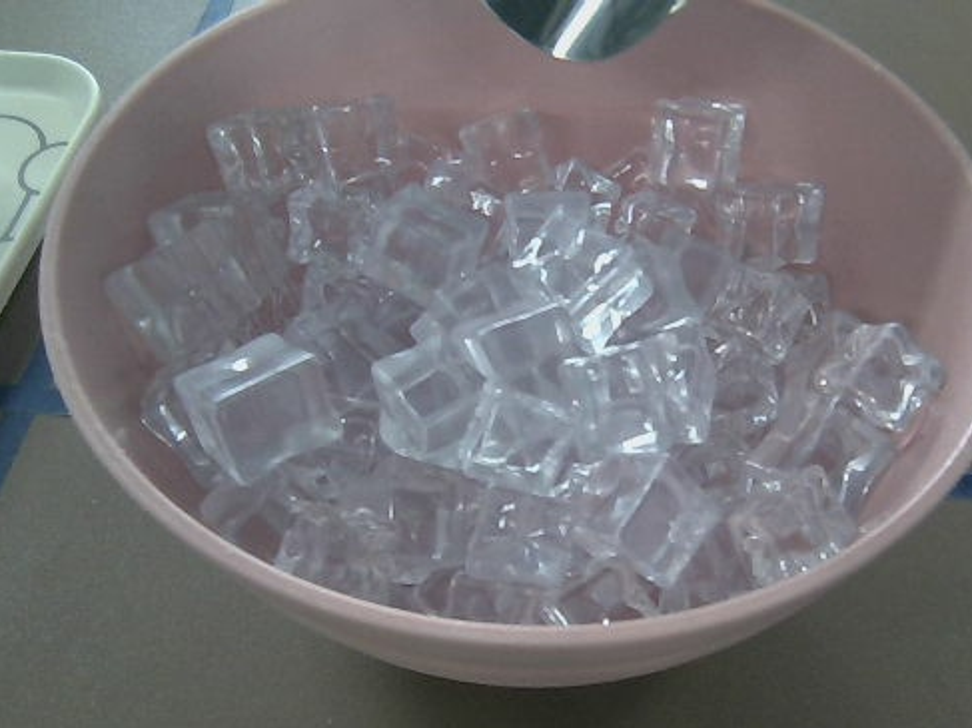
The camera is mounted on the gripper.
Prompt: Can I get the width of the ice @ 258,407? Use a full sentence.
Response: The width across the ice @ 258,407 works out to 27 mm.

